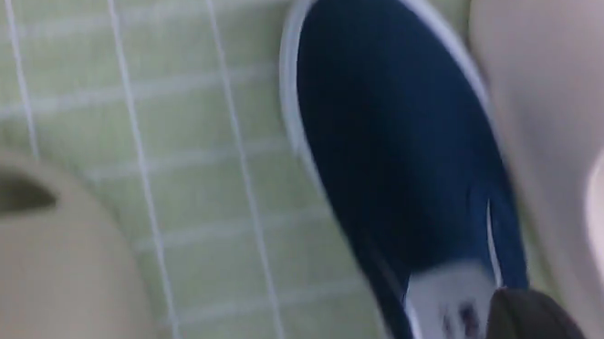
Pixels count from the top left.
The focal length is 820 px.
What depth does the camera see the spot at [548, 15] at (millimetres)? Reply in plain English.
In this image, the depth of the spot at [548, 15] is roughly 374 millimetres.

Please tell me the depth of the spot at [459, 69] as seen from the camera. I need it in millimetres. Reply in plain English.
The spot at [459, 69] lies at roughly 382 millimetres from the camera.

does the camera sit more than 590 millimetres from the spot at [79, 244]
nope

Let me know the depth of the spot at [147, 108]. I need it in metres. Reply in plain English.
Looking through the camera, the spot at [147, 108] is about 0.398 metres away.

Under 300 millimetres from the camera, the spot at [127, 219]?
nope

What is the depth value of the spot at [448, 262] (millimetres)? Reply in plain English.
The distance between the lens and the spot at [448, 262] is 343 millimetres.

